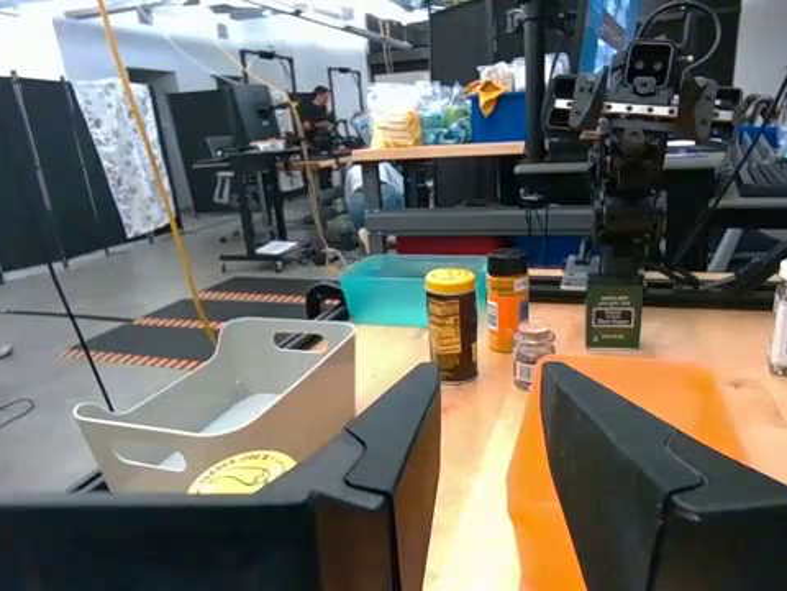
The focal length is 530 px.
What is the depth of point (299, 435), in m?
0.385
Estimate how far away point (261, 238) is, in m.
4.834
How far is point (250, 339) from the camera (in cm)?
51.1
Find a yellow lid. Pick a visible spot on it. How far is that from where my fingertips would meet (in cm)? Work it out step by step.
Where the fingertips would meet: pixel (486, 393), depth ≈ 11.0 cm
Yellow lid: pixel (450, 281), depth ≈ 50.9 cm
Ahead = object depth - fingertip depth = 50.9 - 11.0 = 39.9 cm
Right of the fingertips ≈ 0.2 cm
Down from the fingertips ≈ -3.7 cm
Distance = sqrt(ahead^2 + right^2 + down^2) = sqrt(39.9^2 + 0.2^2 + (-3.7)^2) = 40.1 cm
